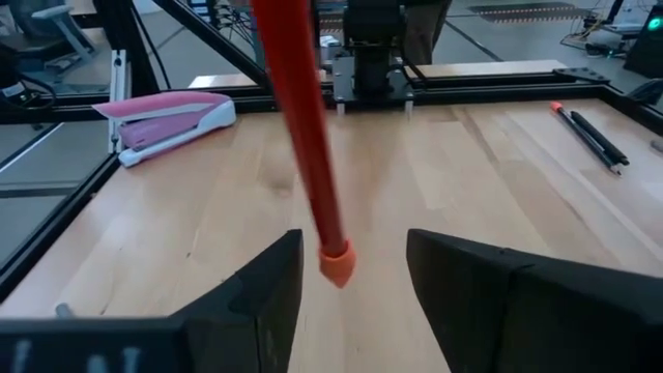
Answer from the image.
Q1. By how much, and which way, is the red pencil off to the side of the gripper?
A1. 1.7 centimeters to the left

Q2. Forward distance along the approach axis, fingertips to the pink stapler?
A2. 34.7 centimeters

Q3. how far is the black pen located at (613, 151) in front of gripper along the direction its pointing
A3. 29.1 centimeters

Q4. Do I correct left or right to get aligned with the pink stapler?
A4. left

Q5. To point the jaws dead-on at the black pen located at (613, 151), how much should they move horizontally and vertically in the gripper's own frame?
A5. 32.1 centimeters to the right / 4.7 centimeters down

